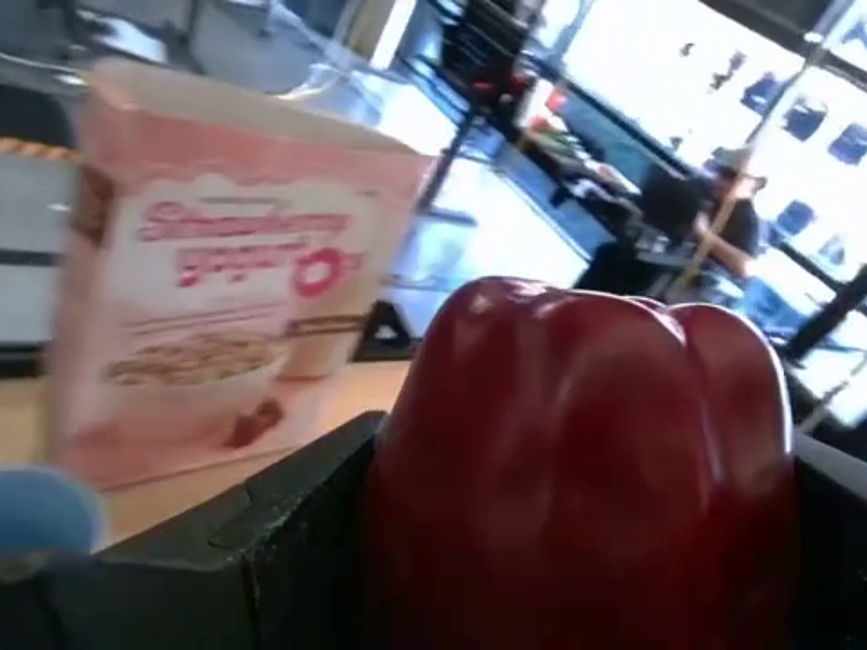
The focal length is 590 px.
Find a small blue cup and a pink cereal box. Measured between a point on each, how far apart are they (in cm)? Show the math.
Small blue cup: at (15, 511), depth ≈ 29.2 cm
Pink cereal box: at (239, 224), depth ≈ 33.4 cm
Gap across the image ≈ 18.0 cm
Depth gap = 33.4 − 29.2 = 4.2 cm
Straight-line distance = √(gap across the image² + depth gap²) = √(18.0² + 4.2²) = 18.5 cm
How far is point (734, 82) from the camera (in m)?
3.387
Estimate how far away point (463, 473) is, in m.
0.071
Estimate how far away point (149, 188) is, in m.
0.283
